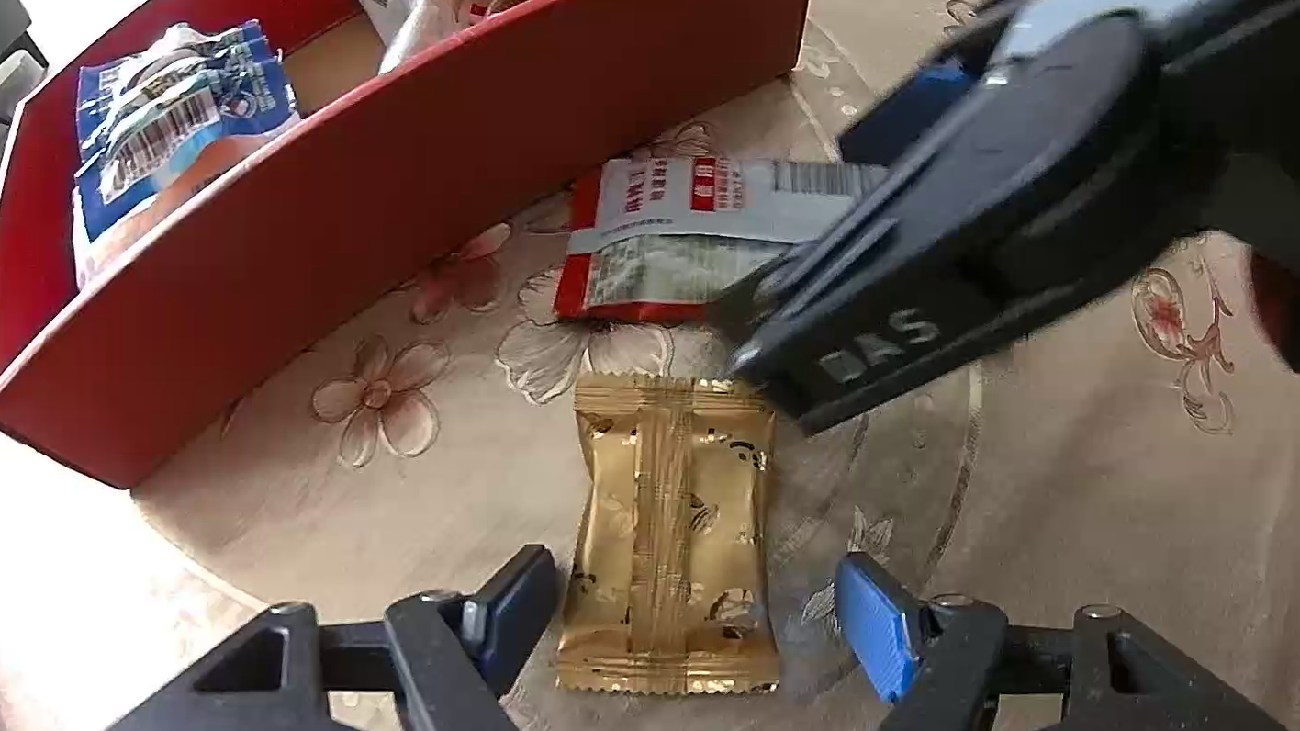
For the beige cloth at pixel 1137,457 versus the gold packet in the camera frame, the vertical direction is up.
The beige cloth at pixel 1137,457 lies, in relation to the gold packet, on the right side of it in the image.
From the camera's view, relative to the beige cloth at pixel 1137,457, the red box at pixel 111,375 is on the left.
the on-screen vertical direction for getting the red box at pixel 111,375 to the gold packet is down
